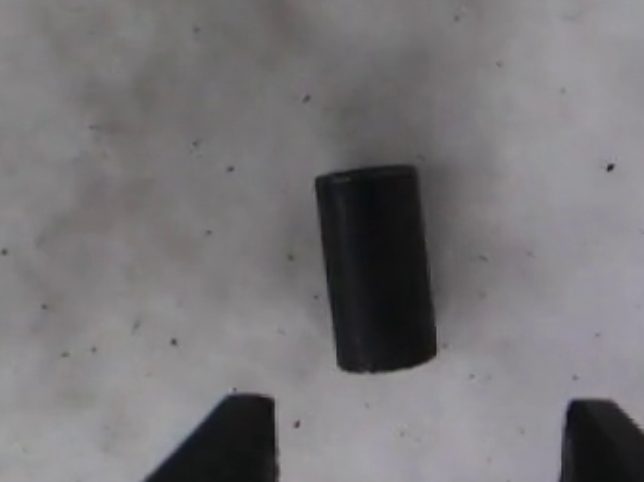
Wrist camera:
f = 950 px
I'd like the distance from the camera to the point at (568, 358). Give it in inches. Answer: Approx. 6.7 inches
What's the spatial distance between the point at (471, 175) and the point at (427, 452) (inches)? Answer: Approx. 2.0 inches
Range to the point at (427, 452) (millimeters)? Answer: Approx. 174 millimeters
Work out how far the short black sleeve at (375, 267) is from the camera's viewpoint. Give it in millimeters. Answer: Approx. 155 millimeters
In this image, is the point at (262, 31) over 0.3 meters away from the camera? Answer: No
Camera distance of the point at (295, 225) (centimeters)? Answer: Approx. 17.0 centimeters
